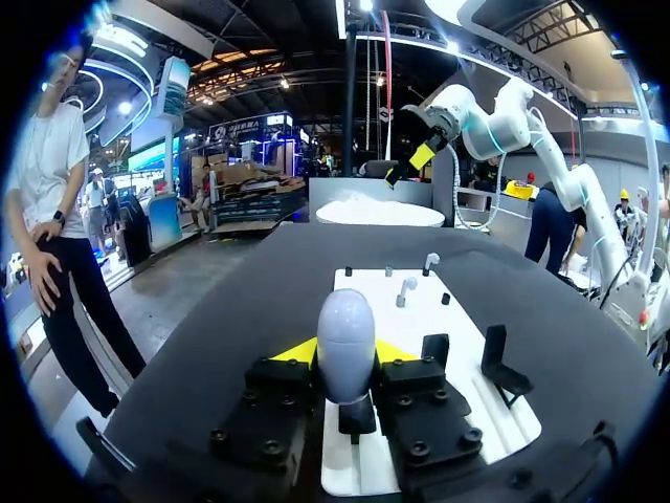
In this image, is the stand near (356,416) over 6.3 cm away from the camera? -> Yes.
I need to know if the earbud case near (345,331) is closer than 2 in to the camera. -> No.
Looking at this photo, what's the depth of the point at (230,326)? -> 20.8 cm.
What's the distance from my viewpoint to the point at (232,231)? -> 258.1 cm.
